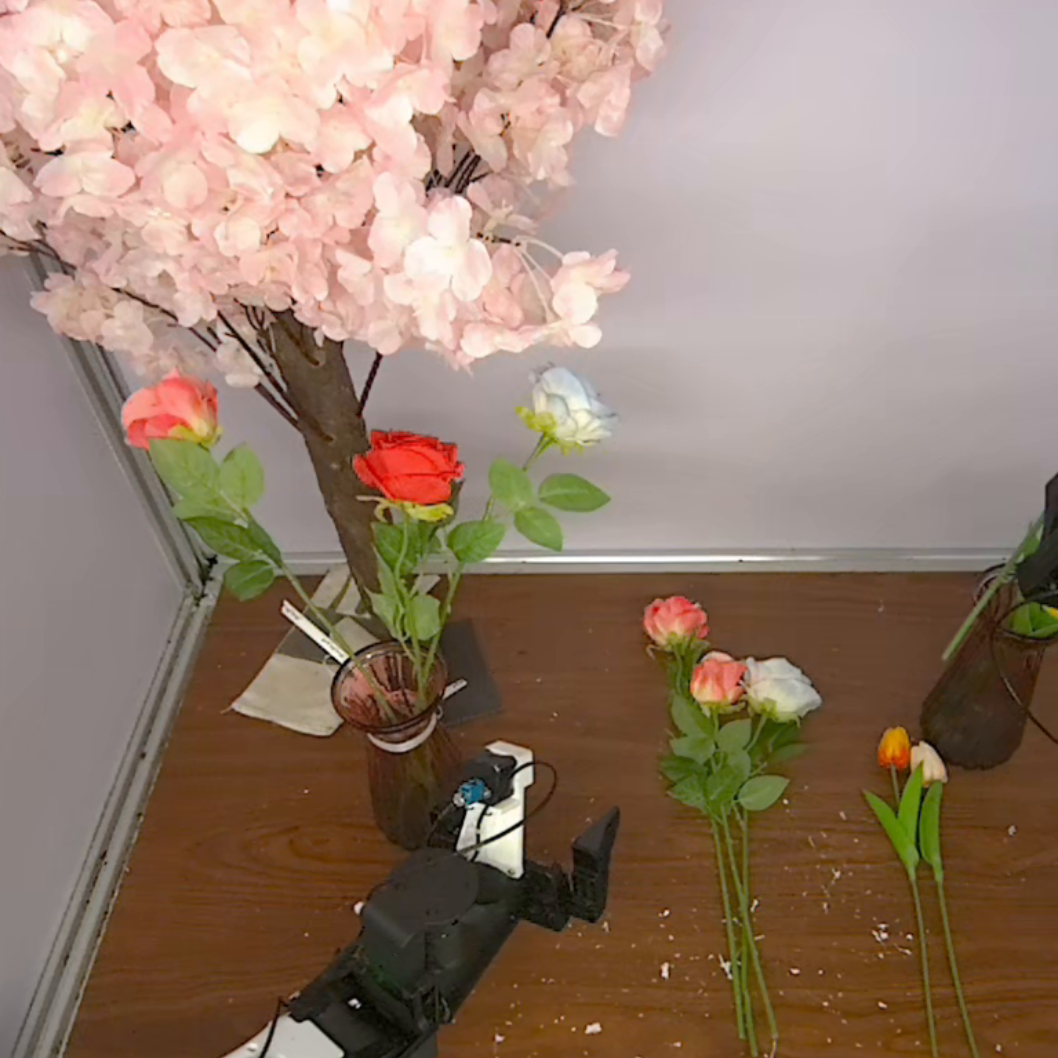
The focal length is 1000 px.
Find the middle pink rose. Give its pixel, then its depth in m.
(717, 682), 1.055 m
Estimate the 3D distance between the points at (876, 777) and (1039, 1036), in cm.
28.1
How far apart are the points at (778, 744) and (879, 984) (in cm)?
26.1
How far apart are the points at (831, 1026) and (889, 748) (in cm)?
29.1
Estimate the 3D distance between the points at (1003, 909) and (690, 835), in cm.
30.0
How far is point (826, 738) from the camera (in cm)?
105.7
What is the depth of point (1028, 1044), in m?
0.86
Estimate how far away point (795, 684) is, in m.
1.05
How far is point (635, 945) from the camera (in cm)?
92.5
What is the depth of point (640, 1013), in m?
0.88
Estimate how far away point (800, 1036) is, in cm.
86.4
